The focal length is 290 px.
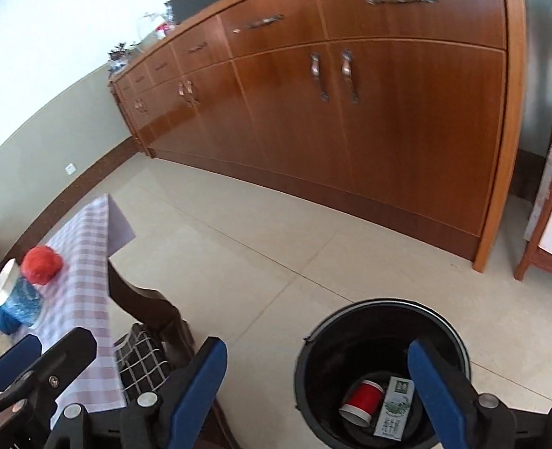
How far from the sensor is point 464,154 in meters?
0.494

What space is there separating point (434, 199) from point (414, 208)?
0.251 ft

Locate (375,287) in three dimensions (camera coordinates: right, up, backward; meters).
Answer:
(0.257, -0.160, -0.697)

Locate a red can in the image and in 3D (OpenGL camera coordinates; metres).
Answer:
[361, 402], at (0.152, -0.327, -0.439)

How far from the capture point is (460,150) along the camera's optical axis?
1.623 ft

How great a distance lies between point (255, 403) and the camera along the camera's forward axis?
55.8 cm

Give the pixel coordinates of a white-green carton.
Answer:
(395, 406)

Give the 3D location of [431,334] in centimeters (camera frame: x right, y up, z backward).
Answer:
(23.4, -16.3, -36.5)

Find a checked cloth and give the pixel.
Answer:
[146,363]

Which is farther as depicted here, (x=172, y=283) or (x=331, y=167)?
(x=172, y=283)

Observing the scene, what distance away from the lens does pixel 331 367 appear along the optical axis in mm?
436

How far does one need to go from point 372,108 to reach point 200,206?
904mm

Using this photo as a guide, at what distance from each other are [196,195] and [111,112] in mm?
1724

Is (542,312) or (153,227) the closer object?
(542,312)

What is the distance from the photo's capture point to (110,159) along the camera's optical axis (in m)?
2.395

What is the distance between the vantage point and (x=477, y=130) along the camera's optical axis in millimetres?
438

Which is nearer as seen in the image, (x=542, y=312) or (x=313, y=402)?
(x=313, y=402)

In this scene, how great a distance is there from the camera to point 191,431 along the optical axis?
67mm

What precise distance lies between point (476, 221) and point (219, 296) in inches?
29.09

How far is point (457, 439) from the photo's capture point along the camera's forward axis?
1.94 inches
